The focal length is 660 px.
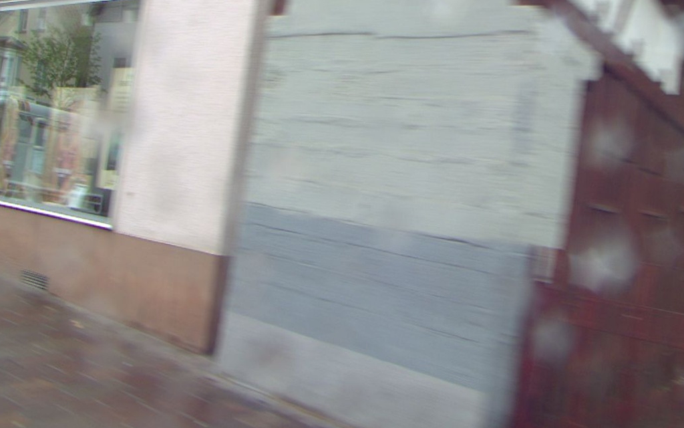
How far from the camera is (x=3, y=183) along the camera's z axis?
8861 millimetres

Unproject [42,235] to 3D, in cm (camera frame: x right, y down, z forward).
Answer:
(-298, 20, 709)

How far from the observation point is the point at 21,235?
735 cm

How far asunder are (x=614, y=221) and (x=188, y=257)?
3481 millimetres

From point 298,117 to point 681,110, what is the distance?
3870 millimetres

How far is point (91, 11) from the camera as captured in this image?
709 cm

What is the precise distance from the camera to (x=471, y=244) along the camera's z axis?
152 inches

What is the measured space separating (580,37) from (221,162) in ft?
9.75

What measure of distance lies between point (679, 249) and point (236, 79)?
189 inches

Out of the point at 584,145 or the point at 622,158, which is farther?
the point at 622,158

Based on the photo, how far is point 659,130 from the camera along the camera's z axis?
5699 millimetres

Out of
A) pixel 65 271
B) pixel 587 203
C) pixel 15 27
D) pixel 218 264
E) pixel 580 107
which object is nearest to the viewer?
pixel 580 107

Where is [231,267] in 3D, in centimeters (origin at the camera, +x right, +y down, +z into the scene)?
(-88, 42, 552)

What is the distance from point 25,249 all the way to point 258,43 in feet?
11.5

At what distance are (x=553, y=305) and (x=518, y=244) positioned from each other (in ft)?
1.43

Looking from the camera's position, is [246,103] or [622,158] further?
[246,103]

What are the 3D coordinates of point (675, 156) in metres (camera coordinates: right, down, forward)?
(3.29, -0.54, 6.15)

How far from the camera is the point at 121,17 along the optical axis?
752 centimetres

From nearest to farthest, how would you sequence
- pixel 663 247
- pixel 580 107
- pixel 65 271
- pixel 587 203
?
pixel 580 107
pixel 587 203
pixel 663 247
pixel 65 271

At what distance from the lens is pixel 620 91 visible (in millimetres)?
4819

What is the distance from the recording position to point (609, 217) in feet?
16.4

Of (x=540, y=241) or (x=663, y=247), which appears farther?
(x=663, y=247)

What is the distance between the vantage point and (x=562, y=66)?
3.98 metres
